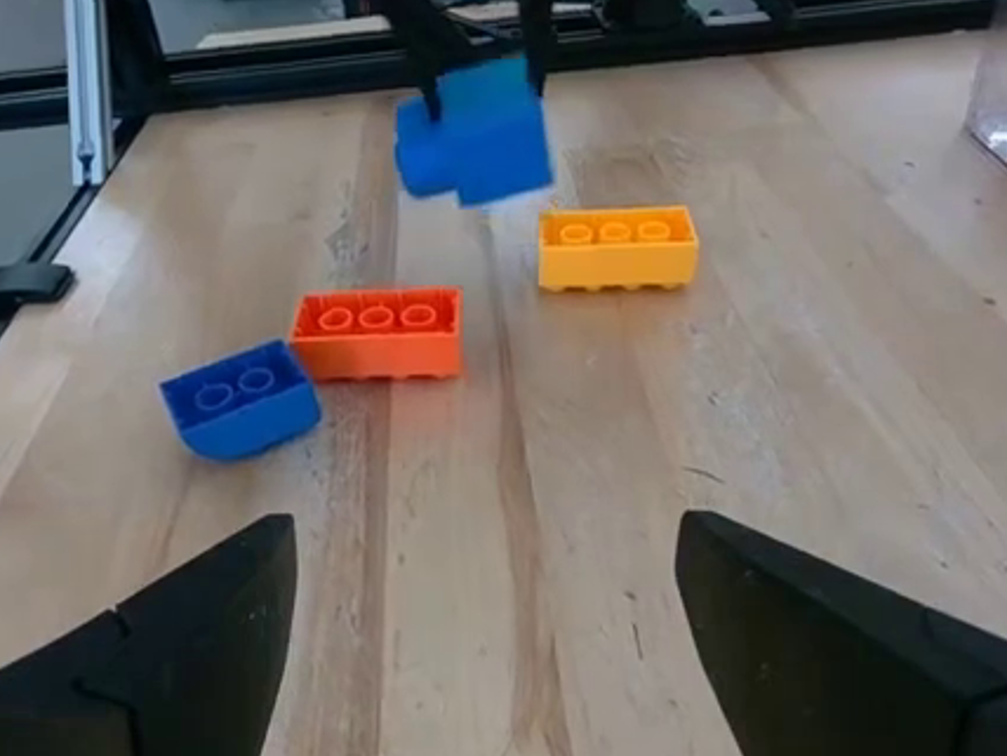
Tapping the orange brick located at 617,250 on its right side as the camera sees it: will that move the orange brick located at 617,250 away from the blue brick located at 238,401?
no
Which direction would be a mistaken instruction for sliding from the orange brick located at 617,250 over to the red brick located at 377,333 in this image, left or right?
right
